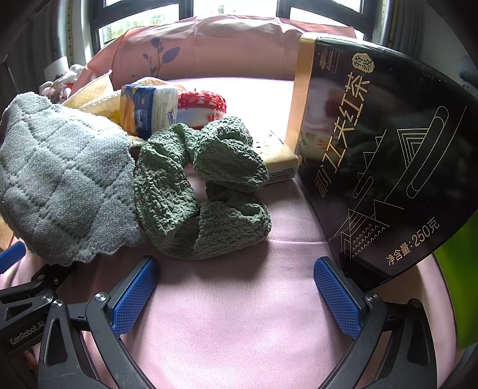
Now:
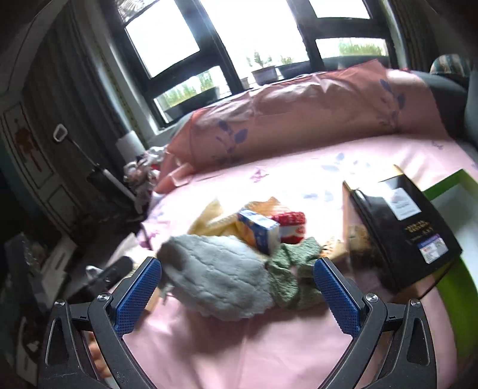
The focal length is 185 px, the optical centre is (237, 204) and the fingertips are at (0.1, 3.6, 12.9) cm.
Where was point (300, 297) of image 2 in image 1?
[200, 228]
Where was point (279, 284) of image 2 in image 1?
[153, 192]
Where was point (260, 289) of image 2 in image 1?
[112, 195]
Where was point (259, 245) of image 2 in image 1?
[139, 129]
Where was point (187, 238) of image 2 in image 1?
[31, 98]
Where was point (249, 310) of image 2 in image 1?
[84, 242]
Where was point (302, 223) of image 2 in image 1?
[220, 110]
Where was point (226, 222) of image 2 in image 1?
[105, 104]
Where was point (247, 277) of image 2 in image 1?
[91, 166]
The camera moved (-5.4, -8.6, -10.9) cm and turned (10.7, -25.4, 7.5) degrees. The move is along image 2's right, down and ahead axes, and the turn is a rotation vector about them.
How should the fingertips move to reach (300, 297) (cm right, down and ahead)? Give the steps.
Match in image 1: (200, 228)
Lens distortion: too large to triangulate
Depth ≈ 20.1 cm
Right of the camera ≈ 8.0 cm
Down from the camera ≈ 11.6 cm
Offset = (right, down, depth) − fingertips = (8.0, 11.6, 20.1) − (0.1, 3.6, 12.9) = (7.9, 8.0, 7.2) cm
Is that point where the fingertips would close? no
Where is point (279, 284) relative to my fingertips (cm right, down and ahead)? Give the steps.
Match in image 1: (153, 192)
Lens distortion: too large to triangulate
Depth ≈ 21.4 cm
Right of the camera ≈ 5.3 cm
Down from the camera ≈ 10.1 cm
Offset = (right, down, depth) − fingertips = (5.3, 10.1, 21.4) − (0.1, 3.6, 12.9) = (5.2, 6.5, 8.5) cm
Is that point where the fingertips would close? no
